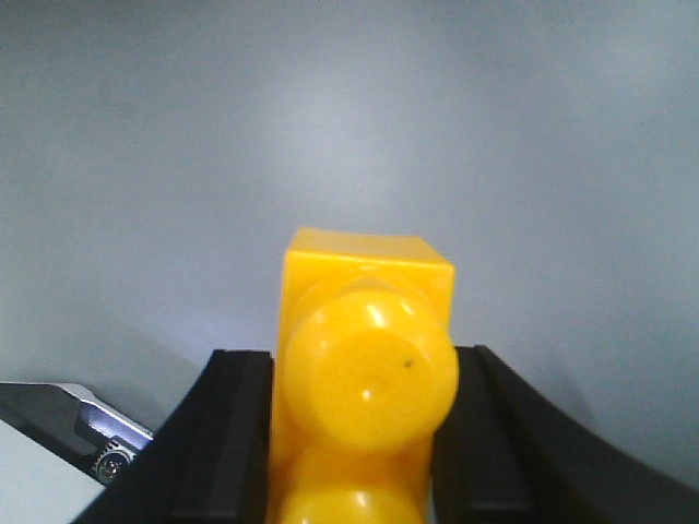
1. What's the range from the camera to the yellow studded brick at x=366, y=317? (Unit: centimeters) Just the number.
9.4
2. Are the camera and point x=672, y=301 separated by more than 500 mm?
Yep
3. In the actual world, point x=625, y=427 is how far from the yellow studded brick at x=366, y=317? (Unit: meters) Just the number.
1.235
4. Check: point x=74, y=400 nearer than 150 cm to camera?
Yep
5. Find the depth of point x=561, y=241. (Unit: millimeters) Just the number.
1096
